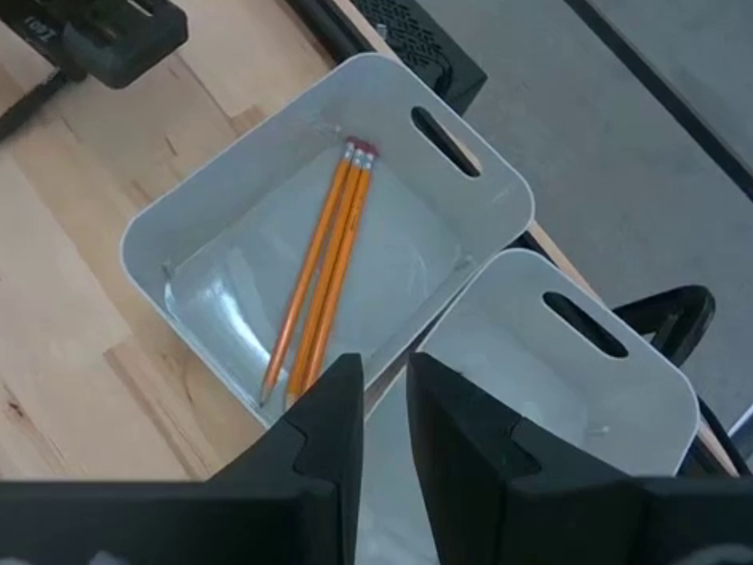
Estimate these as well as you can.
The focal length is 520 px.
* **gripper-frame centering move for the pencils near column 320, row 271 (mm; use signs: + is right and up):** [-20, -56]
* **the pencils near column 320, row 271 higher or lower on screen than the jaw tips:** higher
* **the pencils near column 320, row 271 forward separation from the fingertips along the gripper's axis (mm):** 220
